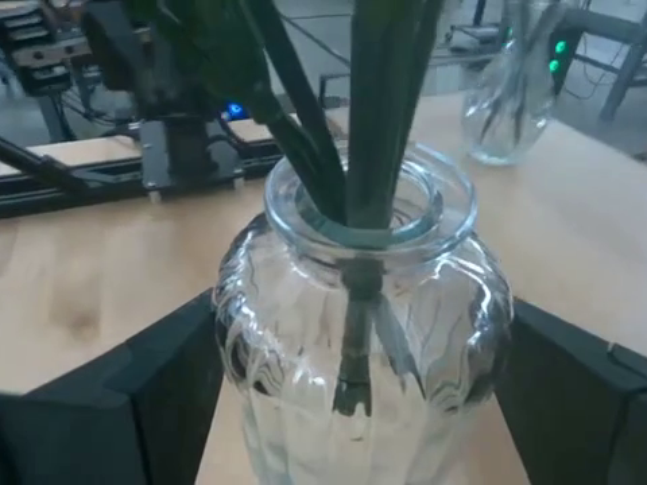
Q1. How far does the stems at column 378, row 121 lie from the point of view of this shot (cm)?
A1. 6.4cm

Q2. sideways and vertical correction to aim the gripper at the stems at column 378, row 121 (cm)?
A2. 0.0cm right, then 4.9cm up

